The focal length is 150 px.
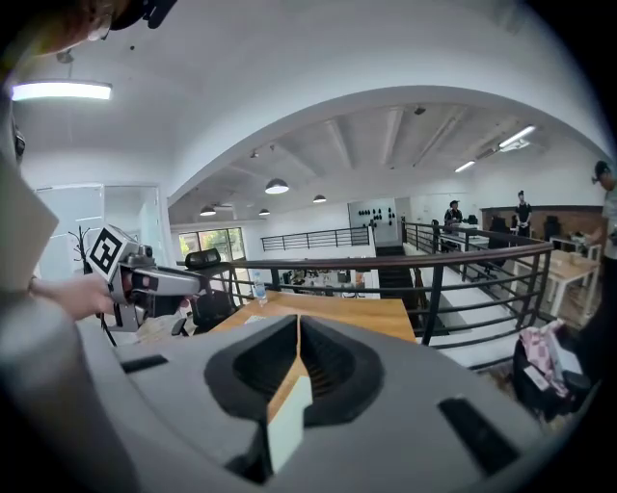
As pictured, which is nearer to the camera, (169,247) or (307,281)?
(169,247)

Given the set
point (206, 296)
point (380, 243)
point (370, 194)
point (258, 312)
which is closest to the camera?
point (258, 312)

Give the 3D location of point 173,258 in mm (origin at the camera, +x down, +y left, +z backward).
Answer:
(220, 2169, -2001)

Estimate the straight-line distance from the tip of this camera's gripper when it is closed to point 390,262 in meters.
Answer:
0.974

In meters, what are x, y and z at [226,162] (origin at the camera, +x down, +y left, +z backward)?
(-0.973, 0.869, -1.450)

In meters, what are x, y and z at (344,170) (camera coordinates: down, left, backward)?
(-3.304, -1.931, -5.863)

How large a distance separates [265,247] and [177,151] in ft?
21.936

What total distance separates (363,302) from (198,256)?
4.850ft

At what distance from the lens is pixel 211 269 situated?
1279 millimetres

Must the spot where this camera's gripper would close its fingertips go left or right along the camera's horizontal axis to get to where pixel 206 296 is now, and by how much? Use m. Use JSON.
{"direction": "left", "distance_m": 0.916}

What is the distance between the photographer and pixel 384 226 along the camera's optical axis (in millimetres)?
6894

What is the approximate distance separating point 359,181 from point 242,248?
263.65 inches

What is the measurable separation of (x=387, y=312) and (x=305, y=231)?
22.308 feet

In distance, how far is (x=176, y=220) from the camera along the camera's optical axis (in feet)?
13.403

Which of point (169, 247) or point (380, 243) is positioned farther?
point (380, 243)

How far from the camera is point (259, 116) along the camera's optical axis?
1.018 meters

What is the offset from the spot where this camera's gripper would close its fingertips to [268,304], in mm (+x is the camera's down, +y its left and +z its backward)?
(357, 217, -848)

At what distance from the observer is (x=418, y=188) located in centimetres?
488.3

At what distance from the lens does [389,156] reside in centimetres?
425.7

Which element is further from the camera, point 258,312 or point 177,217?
point 177,217

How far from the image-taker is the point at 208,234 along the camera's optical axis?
6.003 metres

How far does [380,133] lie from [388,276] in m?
4.653

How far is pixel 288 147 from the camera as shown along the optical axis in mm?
3754

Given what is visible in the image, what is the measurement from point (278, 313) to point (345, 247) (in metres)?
6.279

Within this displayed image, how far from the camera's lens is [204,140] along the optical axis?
54.40 inches

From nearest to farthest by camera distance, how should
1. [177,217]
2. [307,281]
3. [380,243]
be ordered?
[177,217] < [380,243] < [307,281]

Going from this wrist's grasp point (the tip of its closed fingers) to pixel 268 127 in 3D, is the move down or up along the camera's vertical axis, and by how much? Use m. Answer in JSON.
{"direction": "up", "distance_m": 1.061}
